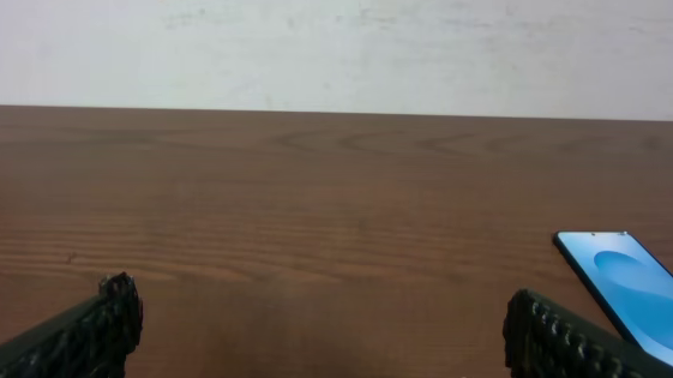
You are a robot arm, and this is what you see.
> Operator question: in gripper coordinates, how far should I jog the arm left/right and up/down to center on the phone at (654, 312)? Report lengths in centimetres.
Go 25.1cm to the right and 14.9cm down.
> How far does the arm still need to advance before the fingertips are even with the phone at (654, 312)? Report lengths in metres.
Roughly 0.146m ahead of the tips.
